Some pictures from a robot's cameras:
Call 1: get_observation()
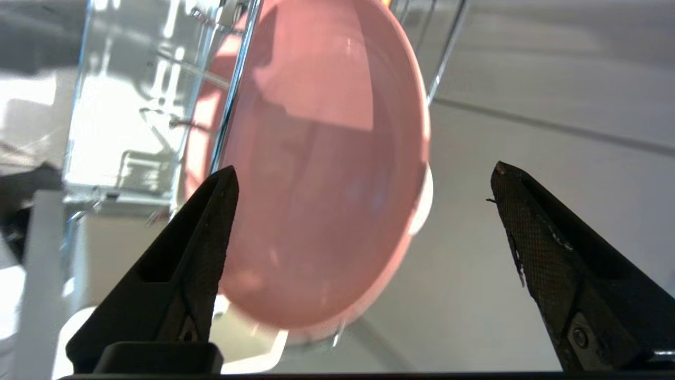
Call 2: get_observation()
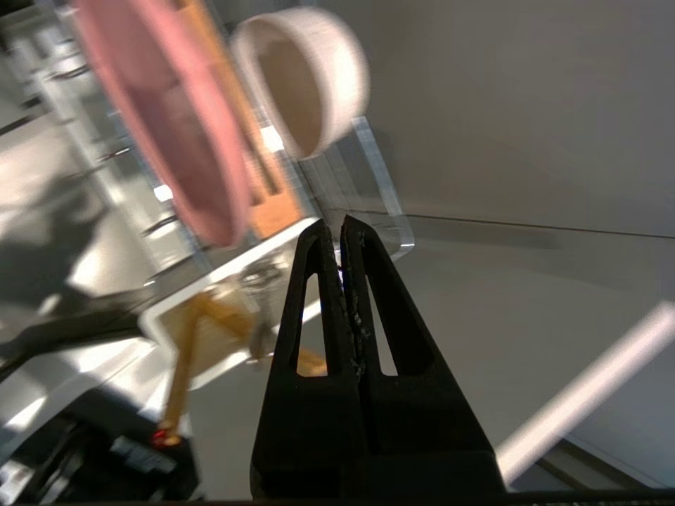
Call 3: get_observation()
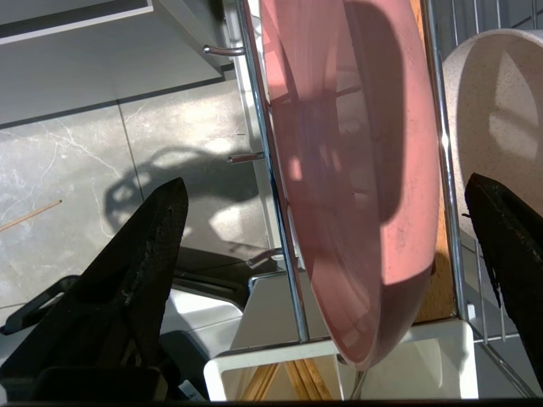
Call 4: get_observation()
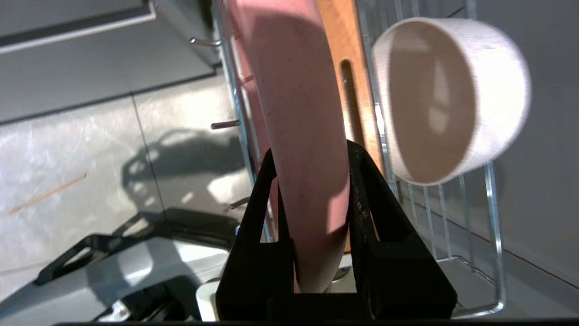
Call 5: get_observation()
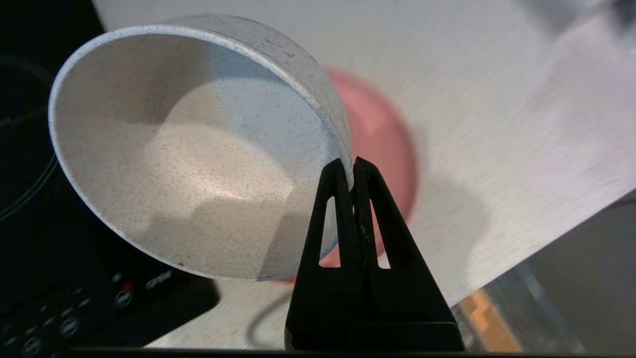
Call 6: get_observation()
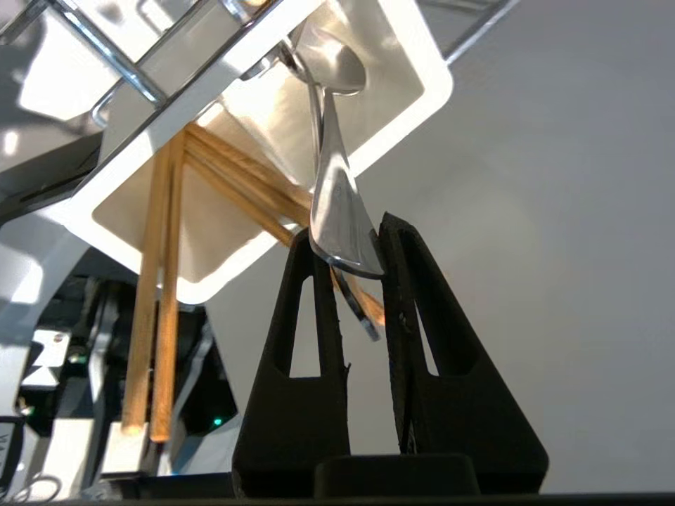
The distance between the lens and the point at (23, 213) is 50.4 cm.
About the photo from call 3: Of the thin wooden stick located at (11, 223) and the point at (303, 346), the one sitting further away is the thin wooden stick located at (11, 223).
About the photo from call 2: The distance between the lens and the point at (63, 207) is 81.6 cm.
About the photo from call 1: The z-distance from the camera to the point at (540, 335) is 31.1 cm.
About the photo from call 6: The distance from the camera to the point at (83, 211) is 19.7 cm.
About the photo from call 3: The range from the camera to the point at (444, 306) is 21.3 cm.
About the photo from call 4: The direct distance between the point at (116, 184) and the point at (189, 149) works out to 22.7 cm.
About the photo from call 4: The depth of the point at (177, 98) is 79.0 cm.
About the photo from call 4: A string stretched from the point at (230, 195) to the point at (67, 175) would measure 45.0 cm.
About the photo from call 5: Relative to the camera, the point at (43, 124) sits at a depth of 32.1 cm.
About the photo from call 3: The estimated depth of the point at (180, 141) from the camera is 80.9 cm.
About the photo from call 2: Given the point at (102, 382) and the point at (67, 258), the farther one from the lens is the point at (67, 258).
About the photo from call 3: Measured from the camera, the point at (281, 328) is 27.5 cm away.
